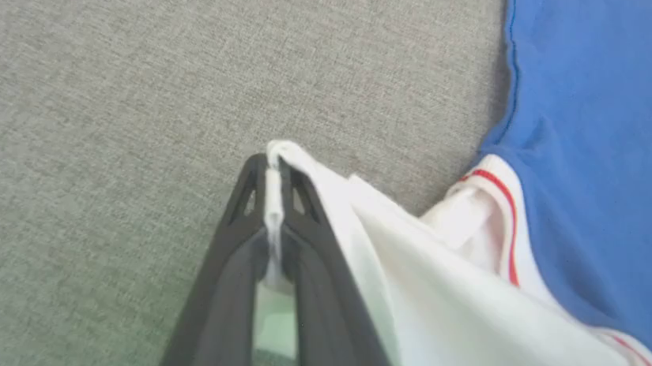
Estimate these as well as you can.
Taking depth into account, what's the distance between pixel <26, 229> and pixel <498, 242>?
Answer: 0.140m
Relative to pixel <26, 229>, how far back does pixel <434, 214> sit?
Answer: 0.033m
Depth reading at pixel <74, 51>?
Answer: 0.114m
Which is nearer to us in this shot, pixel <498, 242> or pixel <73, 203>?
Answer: pixel <73, 203>
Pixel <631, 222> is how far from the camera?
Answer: 0.155m
